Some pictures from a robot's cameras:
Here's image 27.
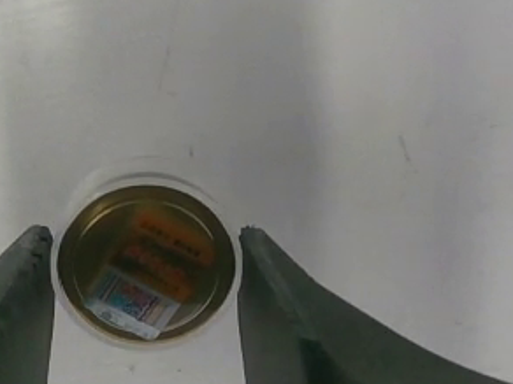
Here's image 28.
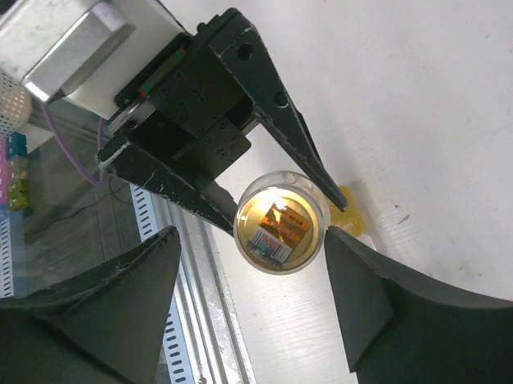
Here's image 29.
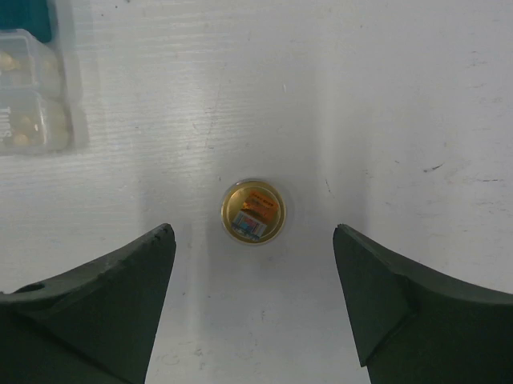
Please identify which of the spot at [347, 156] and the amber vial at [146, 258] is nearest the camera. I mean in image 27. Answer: The amber vial at [146, 258].
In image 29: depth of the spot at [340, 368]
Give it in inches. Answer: 8 in.
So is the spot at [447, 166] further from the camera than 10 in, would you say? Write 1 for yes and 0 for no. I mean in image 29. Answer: 0
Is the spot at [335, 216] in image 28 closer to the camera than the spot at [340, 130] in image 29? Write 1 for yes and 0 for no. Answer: 0
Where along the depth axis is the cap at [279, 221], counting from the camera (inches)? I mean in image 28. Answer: 5 in.
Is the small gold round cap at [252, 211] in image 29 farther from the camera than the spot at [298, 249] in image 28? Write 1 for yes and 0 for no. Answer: 1
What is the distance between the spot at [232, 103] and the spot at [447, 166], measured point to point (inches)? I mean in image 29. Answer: 6 in.
